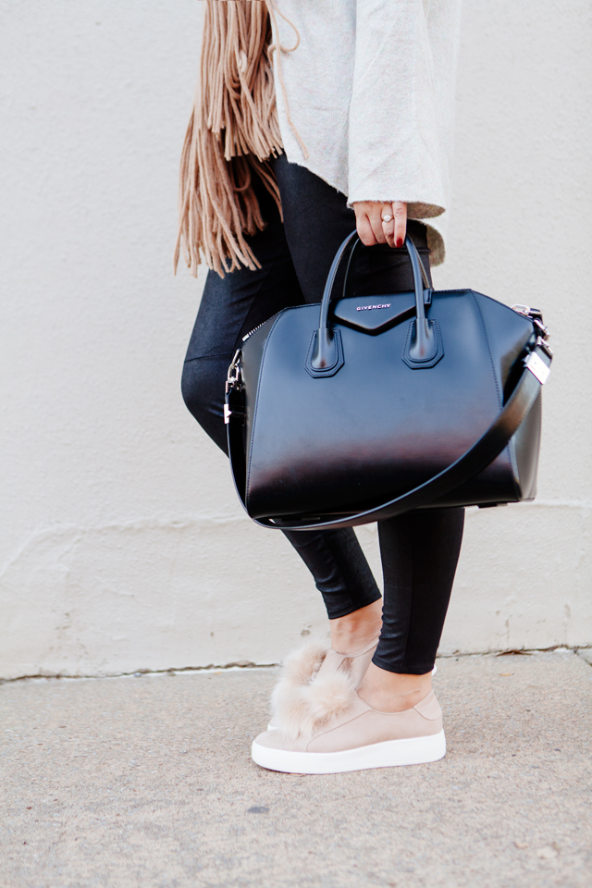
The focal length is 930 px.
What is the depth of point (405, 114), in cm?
114.8
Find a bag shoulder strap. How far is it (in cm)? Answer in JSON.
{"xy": [434, 483], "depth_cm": 105.5}
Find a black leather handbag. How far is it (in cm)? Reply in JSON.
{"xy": [386, 404], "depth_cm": 109.9}
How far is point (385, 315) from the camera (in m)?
1.139
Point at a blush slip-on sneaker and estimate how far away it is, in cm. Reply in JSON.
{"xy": [358, 741], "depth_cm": 129.6}
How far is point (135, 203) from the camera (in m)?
1.772
